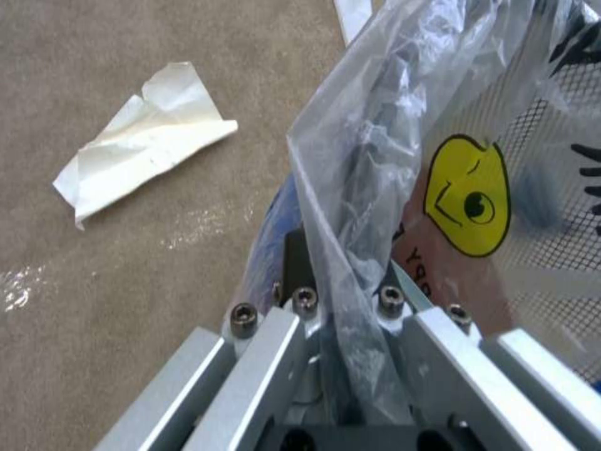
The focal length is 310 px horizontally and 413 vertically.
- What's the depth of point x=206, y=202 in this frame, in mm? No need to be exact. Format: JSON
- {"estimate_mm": 484}
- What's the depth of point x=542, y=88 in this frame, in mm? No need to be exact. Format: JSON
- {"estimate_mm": 145}
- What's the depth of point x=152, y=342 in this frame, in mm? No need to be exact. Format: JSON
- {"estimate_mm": 393}
